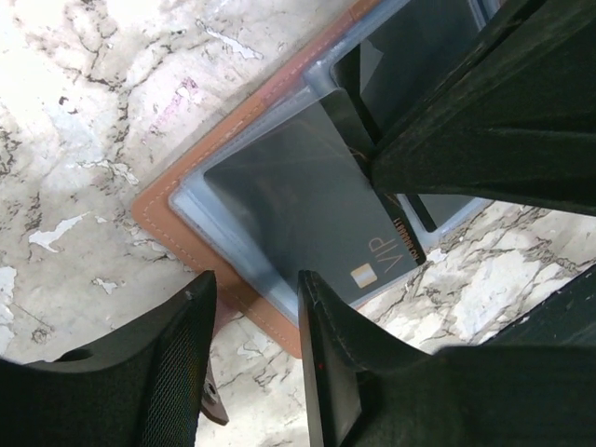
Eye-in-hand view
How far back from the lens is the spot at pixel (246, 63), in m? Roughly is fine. 0.14
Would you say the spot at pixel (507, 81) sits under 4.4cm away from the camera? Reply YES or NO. NO.
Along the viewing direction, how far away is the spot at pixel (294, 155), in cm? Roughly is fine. 14
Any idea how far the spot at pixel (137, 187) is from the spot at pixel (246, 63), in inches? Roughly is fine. 2
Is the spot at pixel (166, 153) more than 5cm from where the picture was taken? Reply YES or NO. YES.
